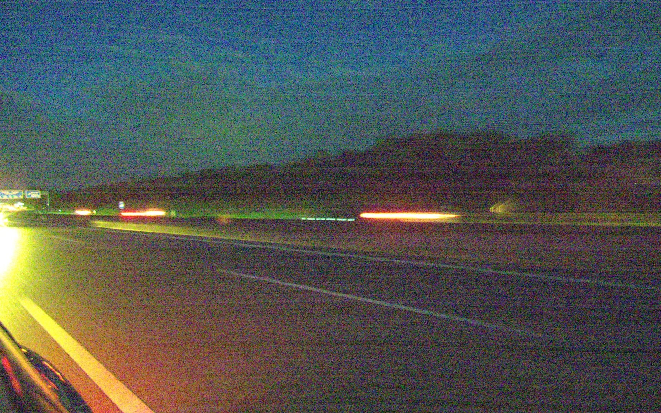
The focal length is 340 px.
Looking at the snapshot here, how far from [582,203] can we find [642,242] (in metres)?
22.3

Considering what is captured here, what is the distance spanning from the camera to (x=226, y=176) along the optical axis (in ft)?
212

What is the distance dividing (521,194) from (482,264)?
974 inches

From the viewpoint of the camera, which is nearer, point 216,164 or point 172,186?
point 216,164

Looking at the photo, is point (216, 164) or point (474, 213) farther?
point (216, 164)

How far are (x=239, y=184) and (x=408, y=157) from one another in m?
30.2

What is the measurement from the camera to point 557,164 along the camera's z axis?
99.4 feet

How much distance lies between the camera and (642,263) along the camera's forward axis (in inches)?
269

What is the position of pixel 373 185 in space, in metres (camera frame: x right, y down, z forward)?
(5.50, -2.18, 39.44)

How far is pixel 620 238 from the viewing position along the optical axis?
7.13 meters

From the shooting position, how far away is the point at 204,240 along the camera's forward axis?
1638 cm

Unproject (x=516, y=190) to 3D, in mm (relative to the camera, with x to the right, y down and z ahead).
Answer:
(16662, -1275, 29992)

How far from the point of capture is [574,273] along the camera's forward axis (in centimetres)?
699

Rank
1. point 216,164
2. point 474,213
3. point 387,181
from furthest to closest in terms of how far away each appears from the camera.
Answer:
1. point 216,164
2. point 387,181
3. point 474,213

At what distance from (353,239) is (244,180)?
48.9 metres

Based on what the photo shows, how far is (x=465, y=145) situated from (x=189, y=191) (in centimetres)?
5415

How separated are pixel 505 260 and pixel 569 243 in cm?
136

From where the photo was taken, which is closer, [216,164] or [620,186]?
[620,186]

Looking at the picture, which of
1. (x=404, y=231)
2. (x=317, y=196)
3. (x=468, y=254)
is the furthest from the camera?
(x=317, y=196)

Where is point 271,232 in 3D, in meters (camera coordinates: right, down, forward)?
(-2.29, 1.10, 14.56)

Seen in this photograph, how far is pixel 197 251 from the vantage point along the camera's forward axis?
11961mm

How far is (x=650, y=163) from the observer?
23.3 meters

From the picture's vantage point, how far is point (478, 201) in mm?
30500
